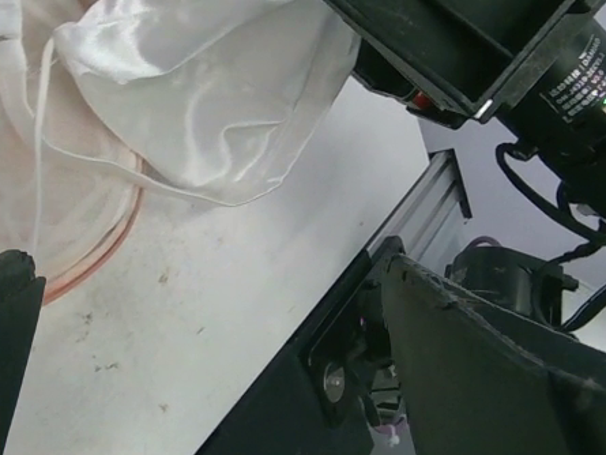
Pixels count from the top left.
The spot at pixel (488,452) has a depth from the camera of 9cm.
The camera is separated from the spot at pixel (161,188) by 30cm.
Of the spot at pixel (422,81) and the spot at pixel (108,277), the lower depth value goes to the spot at pixel (422,81).
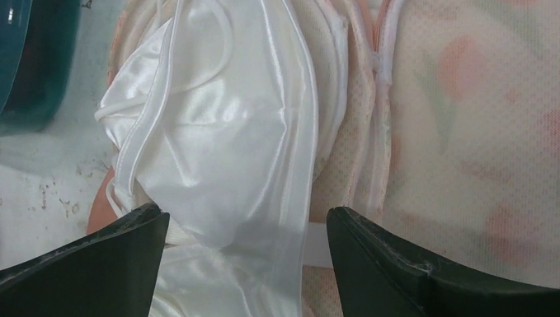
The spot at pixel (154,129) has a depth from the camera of 19cm.
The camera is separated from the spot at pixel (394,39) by 19cm.
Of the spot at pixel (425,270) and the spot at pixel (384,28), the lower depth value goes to the spot at pixel (425,270).
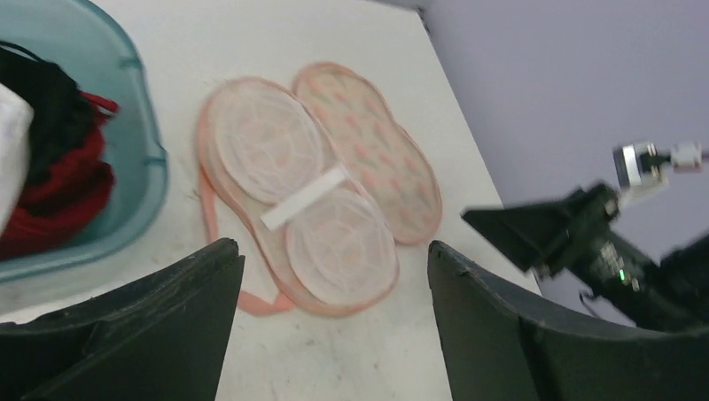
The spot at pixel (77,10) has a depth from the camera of 33cm.
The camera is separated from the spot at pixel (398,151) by 64cm.
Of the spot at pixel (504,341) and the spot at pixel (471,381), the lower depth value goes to the spot at pixel (504,341).
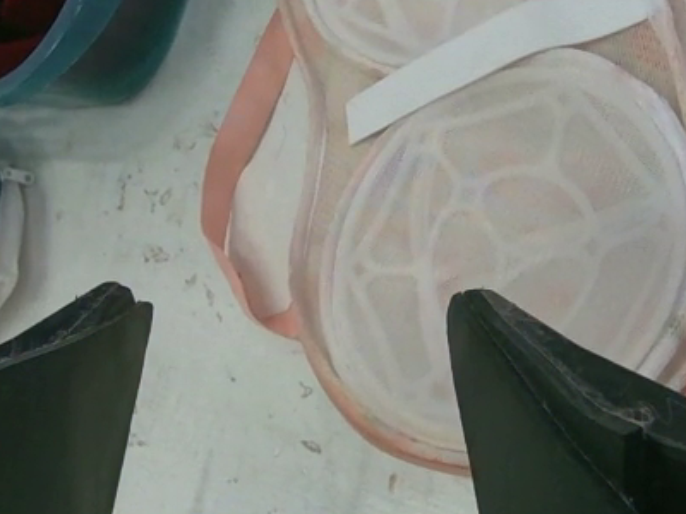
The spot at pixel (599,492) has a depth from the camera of 8cm.
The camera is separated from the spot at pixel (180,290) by 39cm.
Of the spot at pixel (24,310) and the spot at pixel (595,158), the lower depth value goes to the spot at pixel (595,158).
